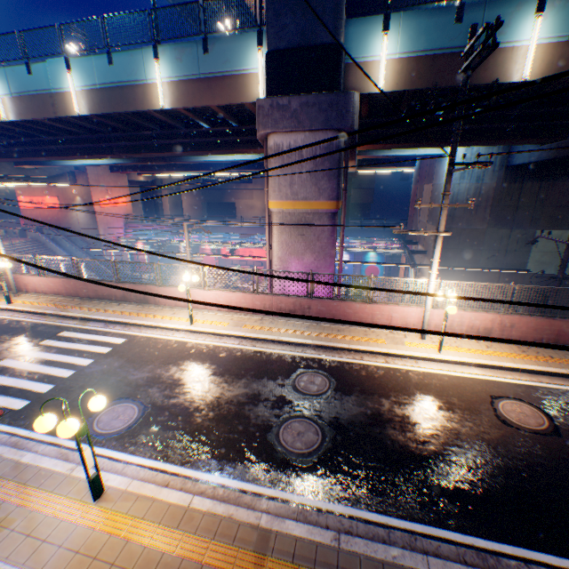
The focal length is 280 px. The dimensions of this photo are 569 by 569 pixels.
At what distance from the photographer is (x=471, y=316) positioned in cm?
1114

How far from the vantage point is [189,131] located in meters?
16.8

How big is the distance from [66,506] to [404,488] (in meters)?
6.53

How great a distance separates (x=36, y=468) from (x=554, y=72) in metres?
19.3

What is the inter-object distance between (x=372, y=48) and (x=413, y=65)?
1725 millimetres

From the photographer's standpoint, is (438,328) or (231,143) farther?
(231,143)

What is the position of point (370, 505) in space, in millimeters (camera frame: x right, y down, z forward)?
(1660, 4274, 5504)

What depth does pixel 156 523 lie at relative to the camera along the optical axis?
5.03 m

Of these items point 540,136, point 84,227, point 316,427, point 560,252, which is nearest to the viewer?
point 316,427

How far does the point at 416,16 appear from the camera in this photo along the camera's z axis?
10.5m

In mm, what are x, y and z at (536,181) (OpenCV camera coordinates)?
(16265, -6627, 18359)

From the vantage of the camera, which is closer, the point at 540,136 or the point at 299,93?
the point at 299,93

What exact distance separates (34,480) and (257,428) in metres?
4.65

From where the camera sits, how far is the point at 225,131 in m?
16.5

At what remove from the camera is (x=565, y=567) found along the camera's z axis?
4586 millimetres

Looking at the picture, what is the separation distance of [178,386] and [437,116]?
647 inches

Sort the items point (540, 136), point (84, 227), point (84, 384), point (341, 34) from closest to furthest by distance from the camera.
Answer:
point (84, 384), point (341, 34), point (540, 136), point (84, 227)

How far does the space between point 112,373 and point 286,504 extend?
7.14 m

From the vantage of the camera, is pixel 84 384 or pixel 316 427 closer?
pixel 316 427

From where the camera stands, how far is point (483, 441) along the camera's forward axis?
6891 mm

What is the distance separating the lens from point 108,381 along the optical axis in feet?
29.8

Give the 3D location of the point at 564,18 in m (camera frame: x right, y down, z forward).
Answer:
(9.53, -9.04, 9.66)

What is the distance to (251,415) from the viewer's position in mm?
7711
